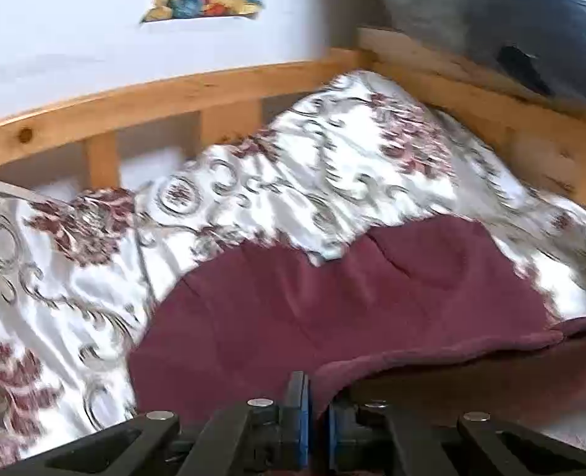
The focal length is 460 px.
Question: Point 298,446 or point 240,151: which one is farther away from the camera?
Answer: point 240,151

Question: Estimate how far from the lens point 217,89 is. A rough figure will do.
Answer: approx. 691 mm

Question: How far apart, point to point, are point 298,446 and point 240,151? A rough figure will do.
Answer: approx. 642 mm

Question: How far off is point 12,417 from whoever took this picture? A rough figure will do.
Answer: approx. 313 mm

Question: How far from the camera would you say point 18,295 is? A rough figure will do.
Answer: approx. 430 mm

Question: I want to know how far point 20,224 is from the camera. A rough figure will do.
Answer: approx. 487 mm

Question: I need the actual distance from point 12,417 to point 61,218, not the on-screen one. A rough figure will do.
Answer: approx. 289 mm

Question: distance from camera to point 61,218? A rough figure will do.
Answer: approx. 538 mm

